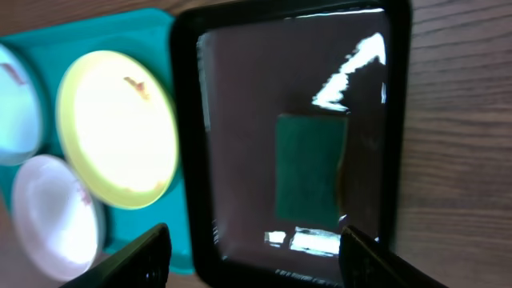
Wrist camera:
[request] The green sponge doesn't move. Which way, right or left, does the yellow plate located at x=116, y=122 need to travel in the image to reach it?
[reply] right
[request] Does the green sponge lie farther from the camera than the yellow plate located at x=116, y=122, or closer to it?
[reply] closer
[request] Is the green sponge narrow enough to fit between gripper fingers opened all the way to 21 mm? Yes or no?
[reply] no
